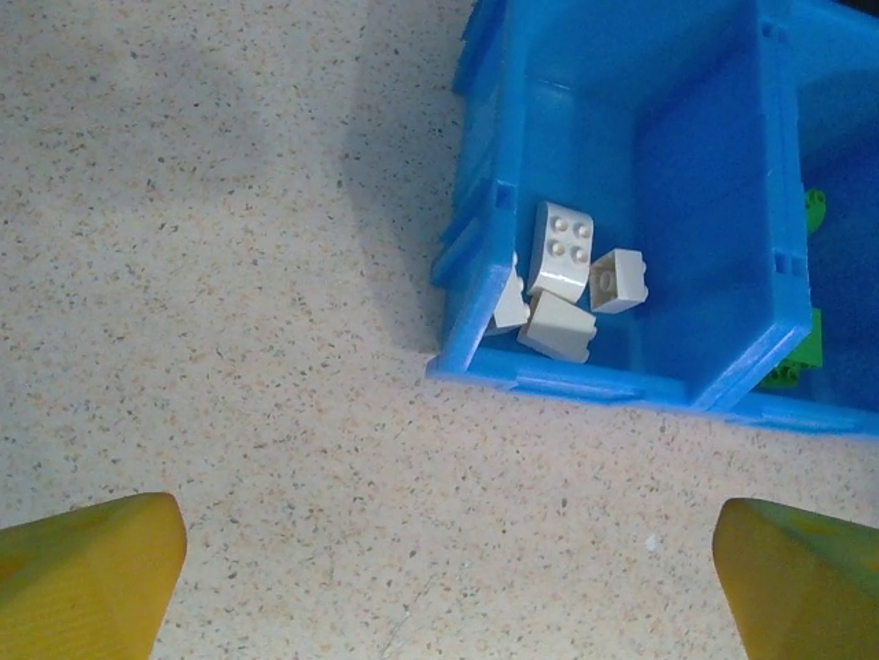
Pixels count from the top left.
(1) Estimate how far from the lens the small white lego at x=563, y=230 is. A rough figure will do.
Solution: approximately 13 inches
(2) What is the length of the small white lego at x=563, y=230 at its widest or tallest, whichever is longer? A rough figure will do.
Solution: approximately 2 inches
